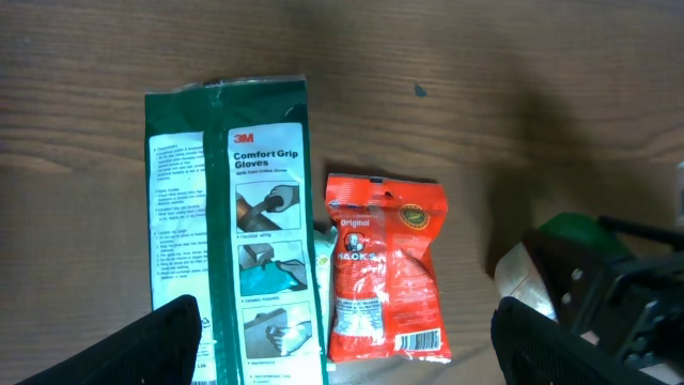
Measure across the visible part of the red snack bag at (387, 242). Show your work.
True span ≈ 15.3 cm
Endpoints: (386, 179), (390, 355)
Span in pixels = sqrt((390 - 386)^2 + (355 - 179)^2) = 176 px
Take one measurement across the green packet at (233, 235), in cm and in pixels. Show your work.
True span ≈ 13.1 cm
Endpoints: (150, 243), (312, 228)
Span in pixels = sqrt((312 - 150)^2 + (243 - 228)^2) = 163 px
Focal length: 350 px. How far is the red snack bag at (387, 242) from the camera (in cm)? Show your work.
Distance = focal length * true span / span in pixels = 350 * 15.3 / 176 = 30.4 cm
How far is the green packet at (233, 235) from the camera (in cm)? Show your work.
Distance = focal length * true span / span in pixels = 350 * 13.1 / 163 = 28.1 cm
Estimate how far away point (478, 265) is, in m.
0.348
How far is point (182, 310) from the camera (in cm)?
9.1
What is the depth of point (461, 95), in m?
0.360
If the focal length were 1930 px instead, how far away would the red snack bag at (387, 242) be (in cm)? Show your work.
Distance = focal length * true span / span in pixels = 1930 * 15.3 / 176 = 167.8 cm
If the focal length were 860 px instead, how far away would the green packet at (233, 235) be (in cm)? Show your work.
Distance = focal length * true span / span in pixels = 860 * 13.1 / 163 = 69.1 cm
